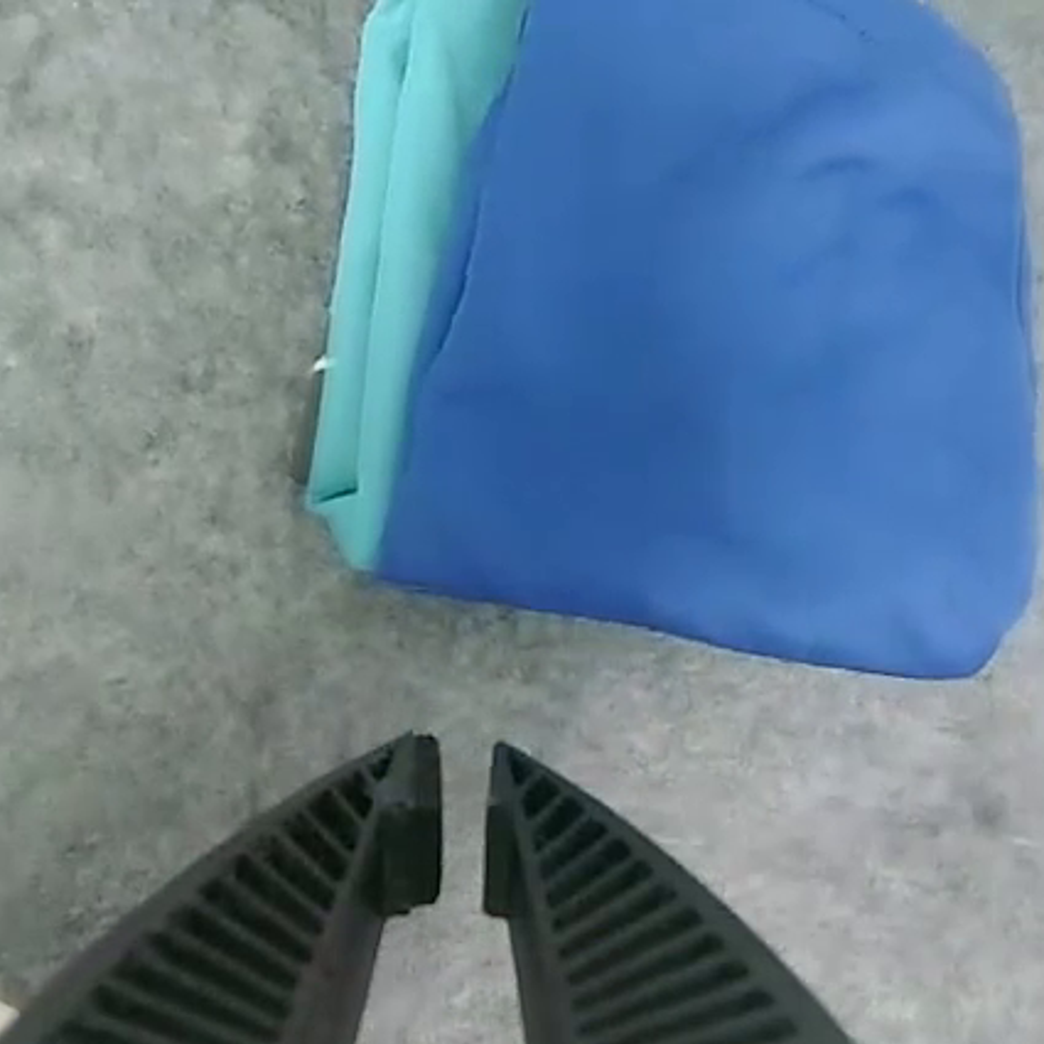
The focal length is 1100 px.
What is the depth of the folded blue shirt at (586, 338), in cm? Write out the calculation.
Real span ≈ 16.6 cm
Endpoints: (327, 338), (1032, 338)
Apparent span = 1032 − 327 = 705 px
Depth = focal length × real span / apparent span = 1100 × 16.6 / 705 = 25.9 cm
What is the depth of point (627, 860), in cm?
10.8
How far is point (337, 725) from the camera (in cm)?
27.2
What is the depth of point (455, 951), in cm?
27.7
